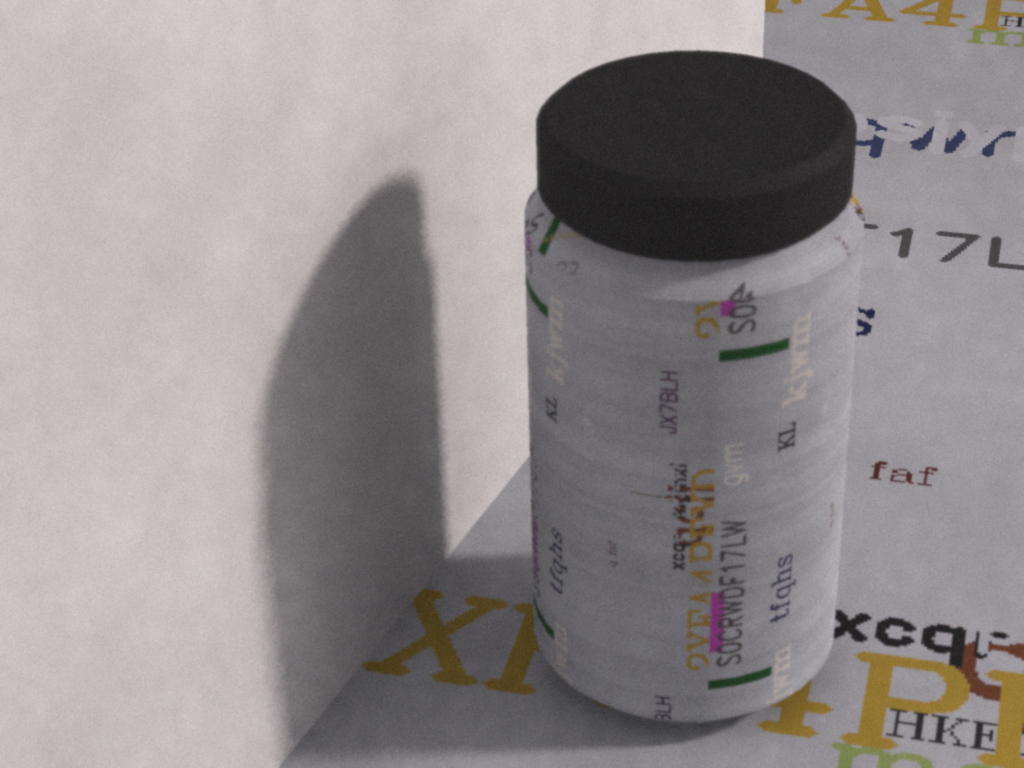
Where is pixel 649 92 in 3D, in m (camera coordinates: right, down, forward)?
(0.024, -0.051, 0.380)

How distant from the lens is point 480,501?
474mm

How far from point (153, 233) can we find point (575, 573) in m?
0.115

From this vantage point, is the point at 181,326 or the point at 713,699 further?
the point at 713,699

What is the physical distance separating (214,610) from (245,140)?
0.083 m

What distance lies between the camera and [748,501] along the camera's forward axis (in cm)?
38.3

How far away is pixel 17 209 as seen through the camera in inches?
11.69

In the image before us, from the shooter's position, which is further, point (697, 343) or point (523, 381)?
point (523, 381)

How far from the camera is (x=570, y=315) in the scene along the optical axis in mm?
372

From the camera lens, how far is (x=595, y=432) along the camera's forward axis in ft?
1.250

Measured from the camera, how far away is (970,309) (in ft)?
1.784

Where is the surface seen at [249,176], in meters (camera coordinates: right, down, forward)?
(-0.043, -0.034, 0.352)

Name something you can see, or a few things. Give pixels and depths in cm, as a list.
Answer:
- jar (690,379): 36.7 cm

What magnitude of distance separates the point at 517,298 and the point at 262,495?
0.105 metres

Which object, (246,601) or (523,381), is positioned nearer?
(246,601)

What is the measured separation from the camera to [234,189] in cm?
34.9

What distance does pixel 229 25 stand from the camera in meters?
0.336

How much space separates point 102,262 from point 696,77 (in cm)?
12.0
